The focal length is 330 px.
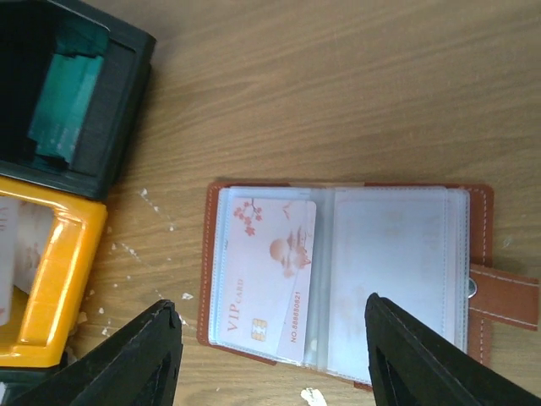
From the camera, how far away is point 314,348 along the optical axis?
17.0 cm

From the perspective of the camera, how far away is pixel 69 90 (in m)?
0.292

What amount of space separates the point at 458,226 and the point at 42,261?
0.251 meters

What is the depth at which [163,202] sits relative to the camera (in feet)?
0.787

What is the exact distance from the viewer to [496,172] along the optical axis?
0.153m

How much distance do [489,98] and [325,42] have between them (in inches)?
3.77

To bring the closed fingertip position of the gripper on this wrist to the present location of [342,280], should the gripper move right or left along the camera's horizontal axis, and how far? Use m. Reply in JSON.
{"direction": "right", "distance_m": 0.035}

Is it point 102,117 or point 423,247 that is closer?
point 423,247

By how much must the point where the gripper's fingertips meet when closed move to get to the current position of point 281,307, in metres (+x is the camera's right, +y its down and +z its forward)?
(0.005, 0.023, 0.085)

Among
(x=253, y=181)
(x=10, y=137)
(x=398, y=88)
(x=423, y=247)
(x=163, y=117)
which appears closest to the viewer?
(x=423, y=247)

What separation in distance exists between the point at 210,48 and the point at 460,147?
0.583 ft

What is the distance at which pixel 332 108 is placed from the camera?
19.2cm

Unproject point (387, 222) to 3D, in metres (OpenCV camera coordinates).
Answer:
(0.056, 0.009, 0.159)

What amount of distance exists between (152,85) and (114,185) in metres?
0.086

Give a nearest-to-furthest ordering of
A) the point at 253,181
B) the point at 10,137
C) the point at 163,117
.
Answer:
the point at 253,181 → the point at 163,117 → the point at 10,137

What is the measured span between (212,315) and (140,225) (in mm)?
94

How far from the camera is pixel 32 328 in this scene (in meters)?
0.221

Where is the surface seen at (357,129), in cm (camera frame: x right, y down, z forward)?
(4.8, -4.1, 18.4)

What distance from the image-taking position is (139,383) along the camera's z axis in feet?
0.237

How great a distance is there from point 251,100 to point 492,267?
16.4 centimetres

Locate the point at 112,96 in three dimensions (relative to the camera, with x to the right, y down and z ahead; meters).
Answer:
(-0.108, -0.073, 0.221)

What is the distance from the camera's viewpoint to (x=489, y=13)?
161mm

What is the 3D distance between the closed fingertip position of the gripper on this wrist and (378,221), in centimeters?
8.7

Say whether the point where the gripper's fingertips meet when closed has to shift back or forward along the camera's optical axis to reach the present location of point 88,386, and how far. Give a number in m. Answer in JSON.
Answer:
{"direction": "back", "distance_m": 0.042}

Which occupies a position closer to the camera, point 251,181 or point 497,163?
point 497,163

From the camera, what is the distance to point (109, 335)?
0.249 m

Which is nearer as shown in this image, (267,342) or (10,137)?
(267,342)
